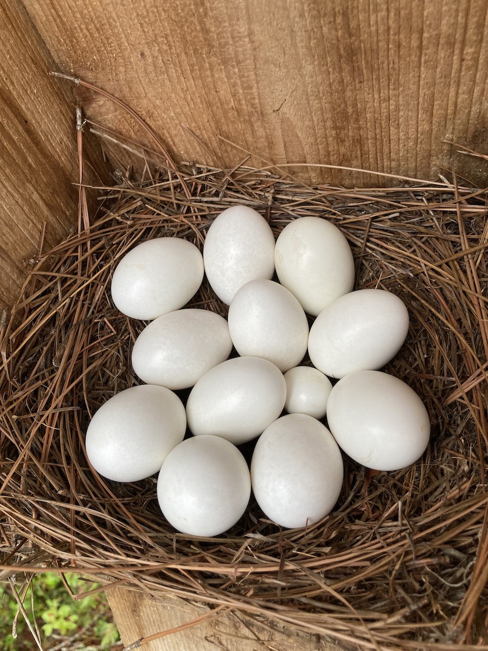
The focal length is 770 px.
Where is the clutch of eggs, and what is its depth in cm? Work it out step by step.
Location: (255, 374)
Edges: (133, 481), (351, 254)
Size in the image = sqrt((351 - 133)^2 + (481 - 254)^2) = 315 px
Real size: about 6.2 cm
Distance = focal length * real size / size in the image = 770 * 6.2 / 315 = 15.2 cm
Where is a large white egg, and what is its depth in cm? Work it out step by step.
Location: (296, 471)
Edges: (296, 527), (297, 413)
Size in the image = sqrt((297 - 296)^2 + (527 - 413)^2) = 114 px
Real size: about 2.1 cm
Distance = focal length * real size / size in the image = 770 * 2.1 / 114 = 14.2 cm
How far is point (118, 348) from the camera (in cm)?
17.0
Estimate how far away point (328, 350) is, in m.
0.154
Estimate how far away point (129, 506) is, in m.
0.153
